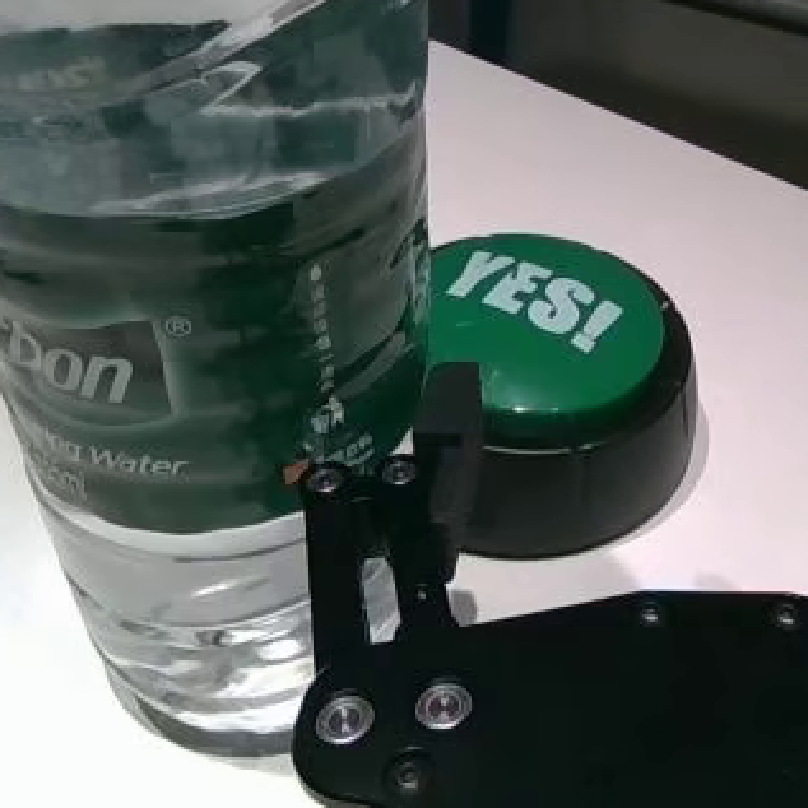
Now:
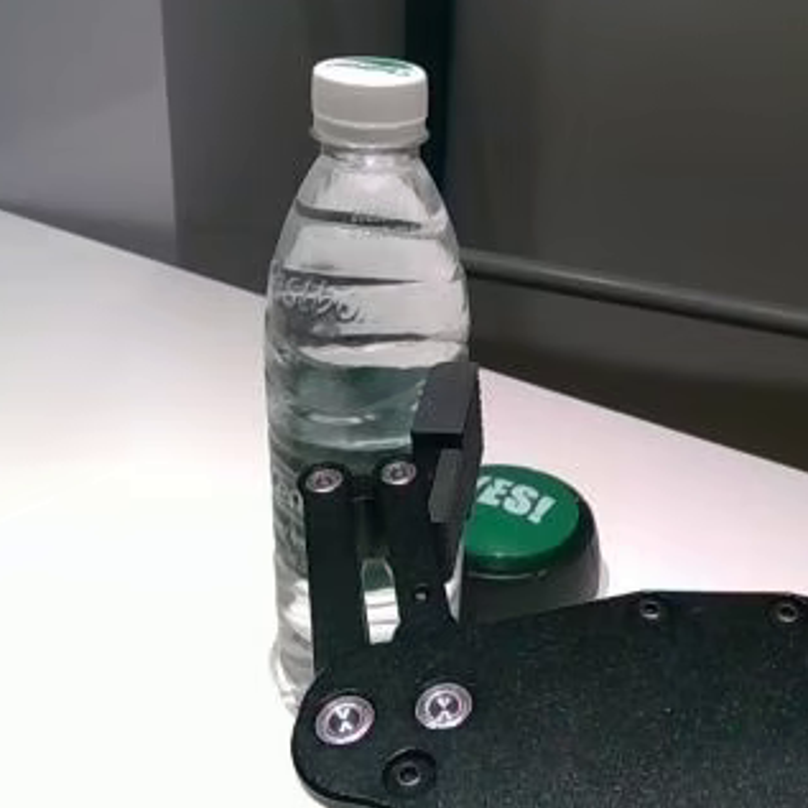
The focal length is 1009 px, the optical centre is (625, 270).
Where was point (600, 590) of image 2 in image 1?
[689, 456]
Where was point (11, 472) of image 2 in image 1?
out of view
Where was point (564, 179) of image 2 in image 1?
out of view
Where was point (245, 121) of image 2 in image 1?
out of view
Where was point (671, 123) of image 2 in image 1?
out of view
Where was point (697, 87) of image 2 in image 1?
out of view
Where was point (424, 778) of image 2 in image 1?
on the gripper
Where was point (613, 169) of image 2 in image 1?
out of view
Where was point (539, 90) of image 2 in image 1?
out of view
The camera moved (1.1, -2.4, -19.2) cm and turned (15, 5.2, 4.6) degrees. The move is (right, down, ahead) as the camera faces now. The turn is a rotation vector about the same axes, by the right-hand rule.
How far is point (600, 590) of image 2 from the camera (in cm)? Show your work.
In image 1: (689, 456)
Lens distortion: small
Corrected for the turn = (689, 456) rotated by (-15, -5.2, -4.6) degrees = (626, 746)
Disparity in y = 746 - 590 = 156 px
Pixels from centre = 746 - 270 = 476 px
Depth = (focal length * move down - pixels from centre * move ahead) / disparity = (1009 * (-2.4) - 476 * (-19.2)) / 156 = (-2421.6 - (-9139.2)) / 156 = 6717.6 / 156 = 43.1 cm
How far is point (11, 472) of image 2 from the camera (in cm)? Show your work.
In image 1: out of view, so can't triangulate
Depth ~ 46.5 cm
